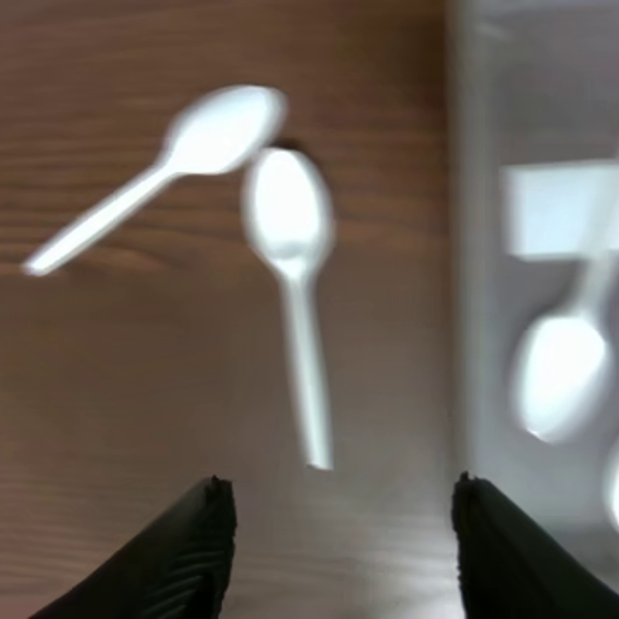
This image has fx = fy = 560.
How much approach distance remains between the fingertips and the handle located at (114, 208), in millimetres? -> The axial distance from the jaws to the handle located at (114, 208) is 235 mm.
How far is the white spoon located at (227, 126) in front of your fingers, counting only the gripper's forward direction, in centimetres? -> Measured along the approach axis, the fingertips are short of the white spoon located at (227, 126) by 24.3 cm.
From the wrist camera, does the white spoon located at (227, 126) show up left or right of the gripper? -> Relative to the gripper, the white spoon located at (227, 126) is on the left.
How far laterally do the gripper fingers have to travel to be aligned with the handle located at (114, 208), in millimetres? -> The horizontal offset in the image from the tool tip to the handle located at (114, 208) is 125 mm to the left.
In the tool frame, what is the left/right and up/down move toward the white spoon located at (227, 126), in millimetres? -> To line the gripper up with the white spoon located at (227, 126) in its own frame, it should move 59 mm to the left and 29 mm up.
